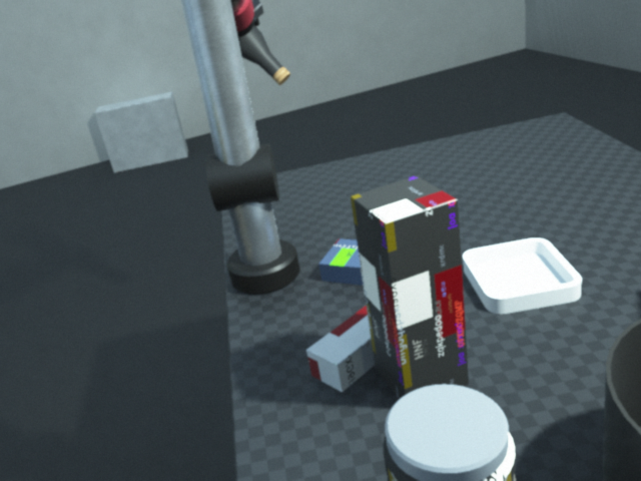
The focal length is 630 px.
Please report the distance between the lens and the tray near (521, 276). Roughly is fine.
Answer: 78 centimetres
Which one is closer to the lens, the box near (413, 284) or the surface at (496, 426), in this image?
Answer: the surface at (496, 426)
Which has the larger depth value, the surface at (208, 213) or the surface at (368, 193)?
Answer: the surface at (208, 213)
